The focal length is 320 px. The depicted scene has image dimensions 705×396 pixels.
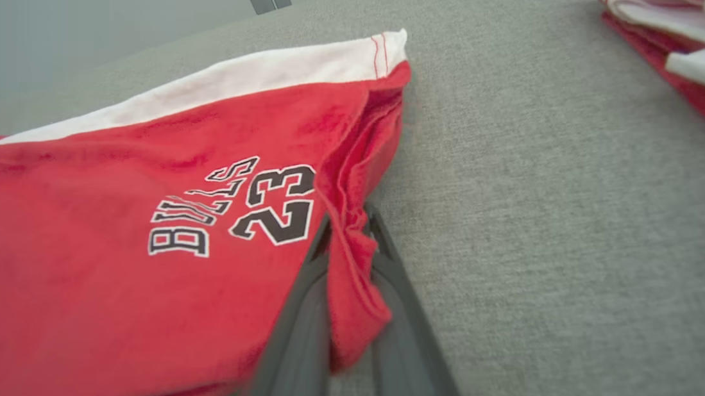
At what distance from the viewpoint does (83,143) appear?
0.163 meters

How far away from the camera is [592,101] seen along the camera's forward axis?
0.137 meters

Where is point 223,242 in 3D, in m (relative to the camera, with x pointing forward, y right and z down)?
(0.119, -0.049, 0.017)

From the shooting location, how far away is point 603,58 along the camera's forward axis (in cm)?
15.1

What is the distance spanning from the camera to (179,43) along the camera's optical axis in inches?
11.82

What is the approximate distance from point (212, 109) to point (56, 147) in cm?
9.3

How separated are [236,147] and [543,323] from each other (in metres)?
0.140

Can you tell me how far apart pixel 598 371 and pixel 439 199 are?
6.9 centimetres

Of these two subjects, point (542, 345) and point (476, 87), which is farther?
point (476, 87)

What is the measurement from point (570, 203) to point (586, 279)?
28mm

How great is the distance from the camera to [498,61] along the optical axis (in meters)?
0.165

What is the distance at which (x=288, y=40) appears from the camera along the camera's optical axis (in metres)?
0.234

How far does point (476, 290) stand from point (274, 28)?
25.6 centimetres

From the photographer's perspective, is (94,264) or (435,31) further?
(435,31)

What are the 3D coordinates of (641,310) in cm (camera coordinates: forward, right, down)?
(9.5, 8.5, 3.3)

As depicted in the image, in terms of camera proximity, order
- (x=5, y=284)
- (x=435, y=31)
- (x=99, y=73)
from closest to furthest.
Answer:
(x=5, y=284) → (x=435, y=31) → (x=99, y=73)

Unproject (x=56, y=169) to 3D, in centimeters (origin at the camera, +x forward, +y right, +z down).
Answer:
(16.2, -16.3, -1.6)

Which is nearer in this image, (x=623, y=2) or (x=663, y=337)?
(x=663, y=337)

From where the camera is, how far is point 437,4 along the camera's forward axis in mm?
216

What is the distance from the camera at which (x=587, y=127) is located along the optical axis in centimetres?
13.1

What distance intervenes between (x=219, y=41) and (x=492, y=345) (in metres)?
0.299

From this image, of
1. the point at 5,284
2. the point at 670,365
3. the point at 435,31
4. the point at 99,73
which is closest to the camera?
the point at 670,365

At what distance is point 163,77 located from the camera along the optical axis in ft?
0.847
